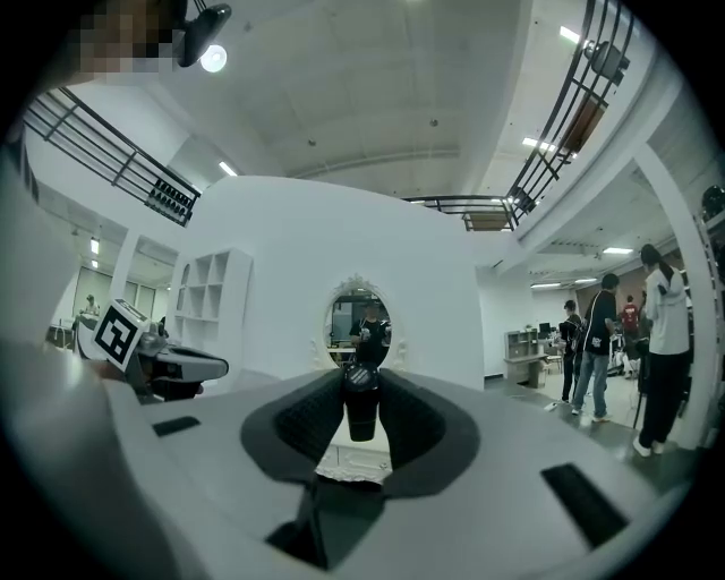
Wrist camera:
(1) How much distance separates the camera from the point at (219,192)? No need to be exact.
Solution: roughly 2.06 meters
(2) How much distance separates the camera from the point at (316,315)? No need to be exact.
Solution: roughly 1.17 meters
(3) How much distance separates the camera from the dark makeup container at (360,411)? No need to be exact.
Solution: roughly 0.10 meters
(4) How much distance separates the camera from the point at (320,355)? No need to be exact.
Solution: roughly 1.08 meters
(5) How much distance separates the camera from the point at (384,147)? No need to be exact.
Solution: roughly 3.95 meters
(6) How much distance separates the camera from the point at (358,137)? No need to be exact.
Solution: roughly 3.71 meters
